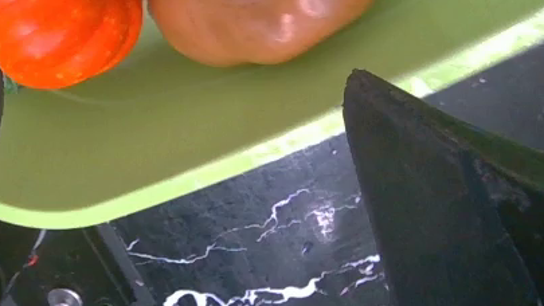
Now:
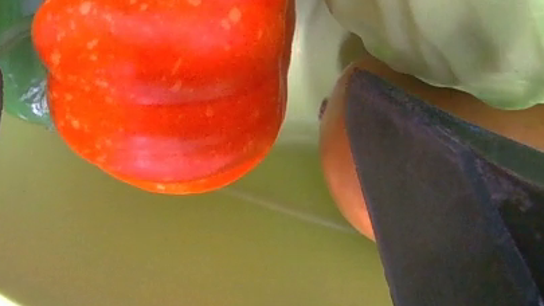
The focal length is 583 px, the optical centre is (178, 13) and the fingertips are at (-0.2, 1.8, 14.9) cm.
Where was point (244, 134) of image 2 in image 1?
[66, 6]
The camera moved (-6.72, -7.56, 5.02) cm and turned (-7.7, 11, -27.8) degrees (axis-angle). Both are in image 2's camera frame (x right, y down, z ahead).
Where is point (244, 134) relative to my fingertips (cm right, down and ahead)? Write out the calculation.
Match in image 1: (66, 6)
Lens distortion: small
With the camera's turn undone = (66, 6) rotated by (7.7, -11, 27.8) degrees = (-17, -156)
Disparity in y = -156 - 134 = -290 px
Pixels from centre = -156 - 13 = -169 px
Depth = (focal length * move down - pixels from centre * move ahead) / disparity = (583 * (-7.56) - (-169) * 5.02) / (-290) = (-4407.48 - (-848.38)) / (-290) = -3559.1 / (-290) = 12.3 cm
Right of the camera = (x - centre x) * depth / focal length = (244 - 178) * 12.3 / 583 = 1.4 cm
Down from the camera = (y - centre y) * depth / focal length = (134 - 13) * 12.3 / 583 = 2.6 cm
From the fingertips = (right, down, depth) - fingertips = (1.4, 2.6, 12.3) - (-0.2, 1.8, 14.9) = (1.6, 0.8, -2.6) cm
Would the fingertips close on that exact spot? maybe
